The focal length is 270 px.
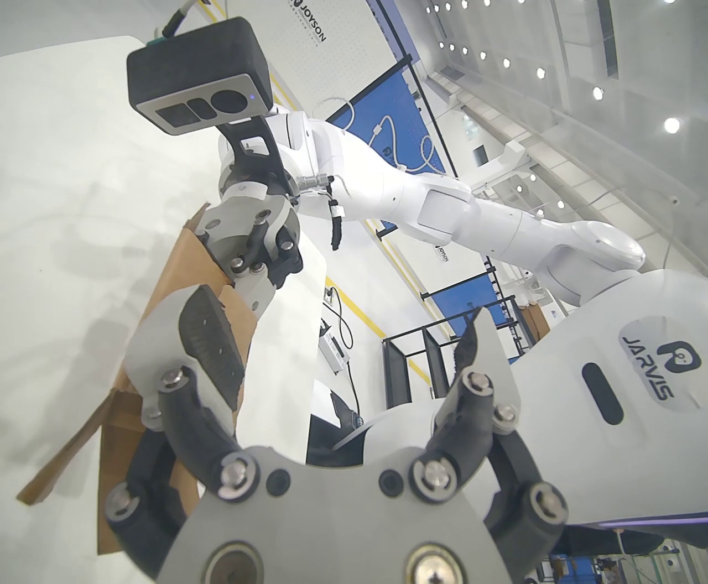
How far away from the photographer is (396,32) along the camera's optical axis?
2.040 m

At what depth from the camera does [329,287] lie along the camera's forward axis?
1.986 metres

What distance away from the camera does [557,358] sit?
13.01 inches

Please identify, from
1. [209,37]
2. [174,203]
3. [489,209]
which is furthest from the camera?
[489,209]

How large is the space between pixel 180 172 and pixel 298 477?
0.480 m

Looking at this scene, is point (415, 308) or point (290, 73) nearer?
point (290, 73)

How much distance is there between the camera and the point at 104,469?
0.284 feet

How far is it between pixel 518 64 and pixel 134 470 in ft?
21.338

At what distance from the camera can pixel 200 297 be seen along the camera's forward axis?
9.9 centimetres

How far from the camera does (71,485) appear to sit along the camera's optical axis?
0.186m

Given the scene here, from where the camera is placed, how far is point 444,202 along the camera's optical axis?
405 millimetres

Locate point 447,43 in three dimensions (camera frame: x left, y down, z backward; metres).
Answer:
(-2.174, -5.018, -4.898)

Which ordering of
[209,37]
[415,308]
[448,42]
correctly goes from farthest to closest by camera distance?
[448,42], [415,308], [209,37]

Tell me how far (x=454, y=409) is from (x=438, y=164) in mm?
3287

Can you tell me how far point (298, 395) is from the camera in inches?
18.15

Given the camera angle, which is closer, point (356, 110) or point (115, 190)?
point (115, 190)

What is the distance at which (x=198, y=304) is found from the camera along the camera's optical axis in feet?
0.319

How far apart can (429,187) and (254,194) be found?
0.292 meters

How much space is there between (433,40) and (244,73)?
7148 millimetres

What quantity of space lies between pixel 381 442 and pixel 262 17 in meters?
3.160

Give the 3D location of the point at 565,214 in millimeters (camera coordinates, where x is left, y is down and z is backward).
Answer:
(-3890, -1412, -4320)

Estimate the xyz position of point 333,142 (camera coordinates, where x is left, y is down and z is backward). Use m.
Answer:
(0.005, -0.185, -0.314)

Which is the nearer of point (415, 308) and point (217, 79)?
point (217, 79)
